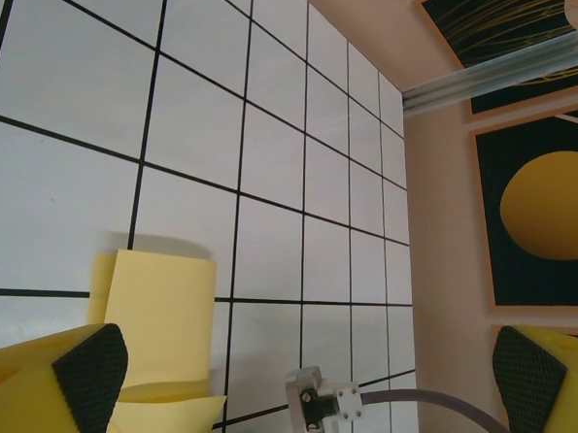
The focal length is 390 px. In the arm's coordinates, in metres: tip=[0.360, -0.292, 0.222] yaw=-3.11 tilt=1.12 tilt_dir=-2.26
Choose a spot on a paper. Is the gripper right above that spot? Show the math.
Paper: at (162, 294)
Going straight down, the gripper lands at: (9, 324)
Offset right in the picture ≈ 0.094 m
Offset up in the picture ≈ 0.020 m
Picture right, in the arm's axes = (cos(yaw), sin(yaw)) = (cos(-3.11), sin(-3.11)) = (-1.000, -0.032)
Picture up, in the arm's axes = (-sin(yaw), cos(yaw)) = (0.032, -1.000)
Move = offset right × picture right + offset up × picture up = 0.094 × (-1.000, -0.032) + 0.020 × (0.032, -1.000) = (-0.093, -0.023) m
Target = tip + move = (0.360, -0.292) + (-0.093, -0.023) = (0.267, -0.315) m
Length of the move = √((-0.093)² + (-0.023)²) = 0.096 m
Lined up (within 0.02 m)? 0.096 ≥ 0.02, so no
